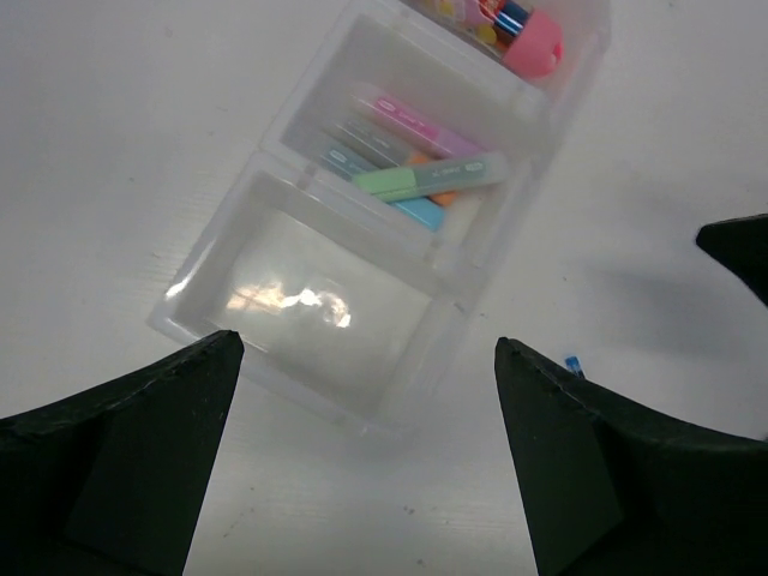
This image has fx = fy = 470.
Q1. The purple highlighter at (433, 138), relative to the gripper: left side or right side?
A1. right

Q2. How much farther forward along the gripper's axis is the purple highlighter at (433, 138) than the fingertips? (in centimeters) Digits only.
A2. 23.5

